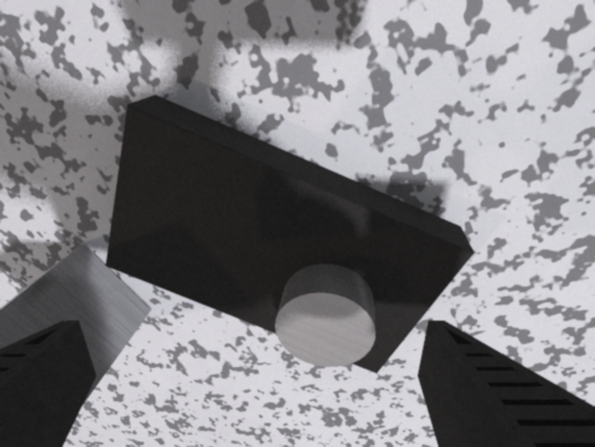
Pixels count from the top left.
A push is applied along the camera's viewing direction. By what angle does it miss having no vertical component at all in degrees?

~60°

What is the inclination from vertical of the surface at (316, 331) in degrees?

~90°

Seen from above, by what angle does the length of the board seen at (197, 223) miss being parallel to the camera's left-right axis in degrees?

~22°

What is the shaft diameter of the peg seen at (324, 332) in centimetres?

~3.3 cm

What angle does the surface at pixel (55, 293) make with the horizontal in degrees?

~90°

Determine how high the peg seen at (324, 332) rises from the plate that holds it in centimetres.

~1.6 cm

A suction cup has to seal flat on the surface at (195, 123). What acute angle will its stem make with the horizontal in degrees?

~0°

